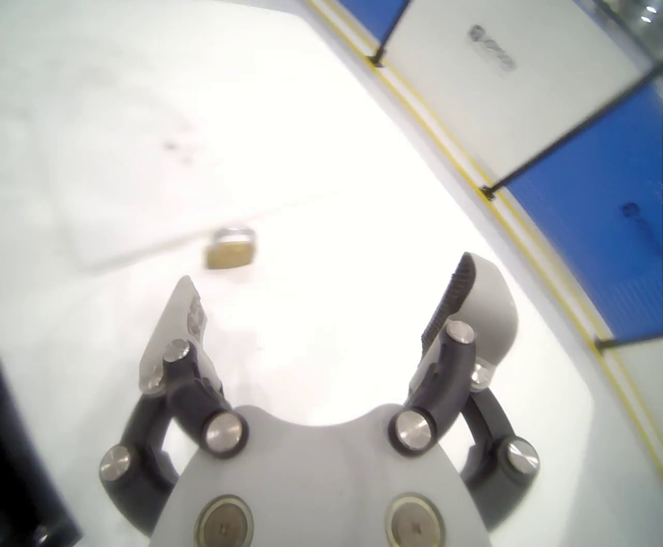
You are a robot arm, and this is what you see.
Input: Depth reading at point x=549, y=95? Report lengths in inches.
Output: Looks like 55.3 in.
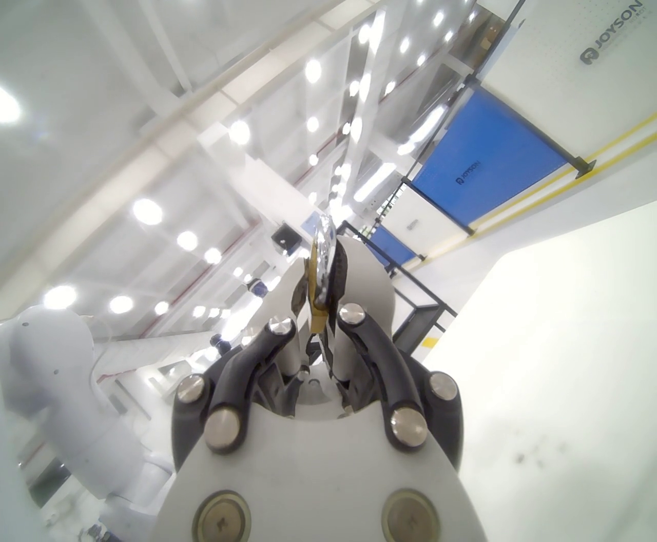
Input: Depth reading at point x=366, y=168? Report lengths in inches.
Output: Looks like 248.8 in.
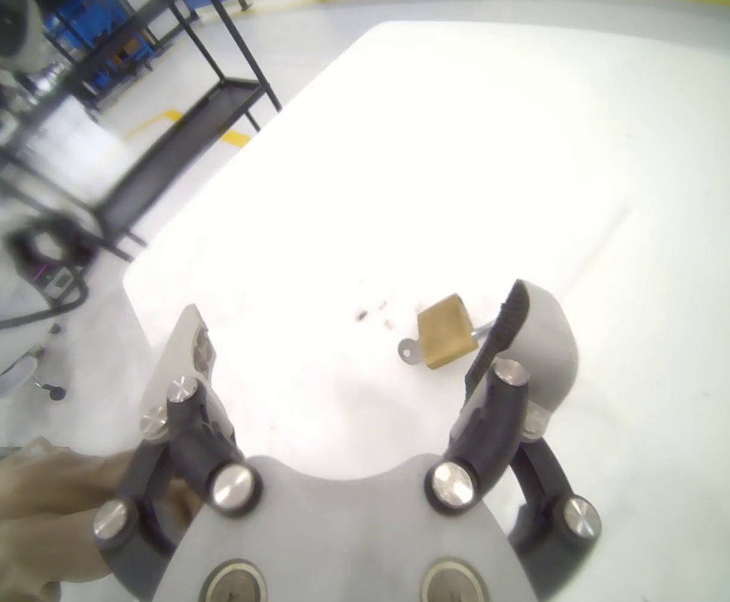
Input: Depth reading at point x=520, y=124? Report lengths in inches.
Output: Looks like 10.7 in.
